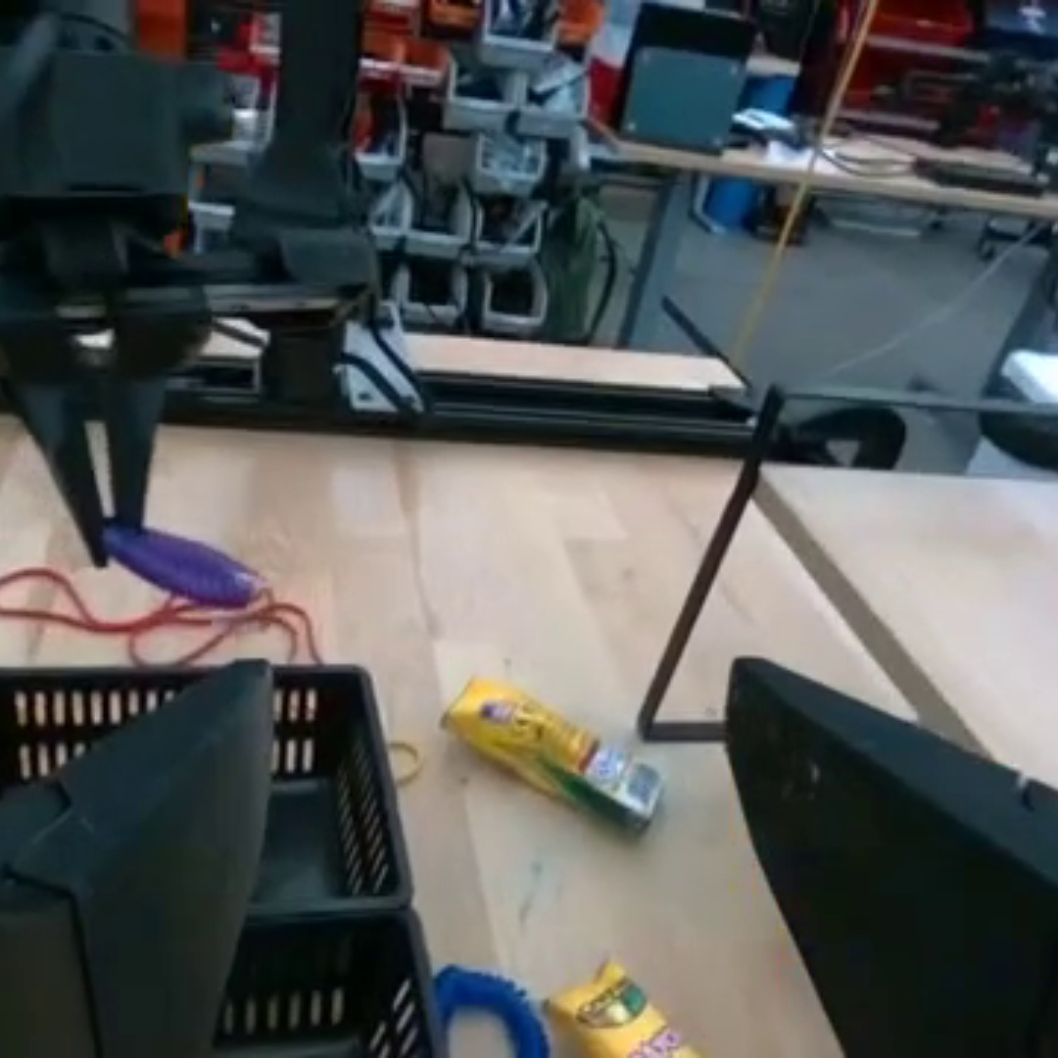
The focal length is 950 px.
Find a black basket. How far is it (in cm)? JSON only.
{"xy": [30, 715], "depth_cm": 36.1}
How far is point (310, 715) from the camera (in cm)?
38.5
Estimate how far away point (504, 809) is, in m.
0.40
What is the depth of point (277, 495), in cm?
57.9
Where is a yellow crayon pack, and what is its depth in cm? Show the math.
Position in the image: (501, 721)
Edge pixels: (459, 699), (653, 811)
Span in pixels = √((653 − 459)² + (811 − 699)²) = 224 px
Real span ≈ 9.1 cm
Distance from the camera = focal length × real span ÷ span in pixels = 950 × 9.1 ÷ 224 = 38.6 cm
